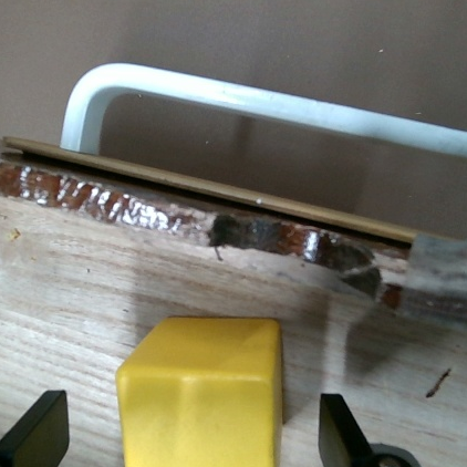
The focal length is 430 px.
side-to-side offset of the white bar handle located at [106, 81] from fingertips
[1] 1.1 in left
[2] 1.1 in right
1
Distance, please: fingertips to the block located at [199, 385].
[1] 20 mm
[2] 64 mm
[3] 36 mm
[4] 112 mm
3
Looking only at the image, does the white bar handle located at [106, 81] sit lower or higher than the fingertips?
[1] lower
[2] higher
2
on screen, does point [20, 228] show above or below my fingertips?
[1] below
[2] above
2
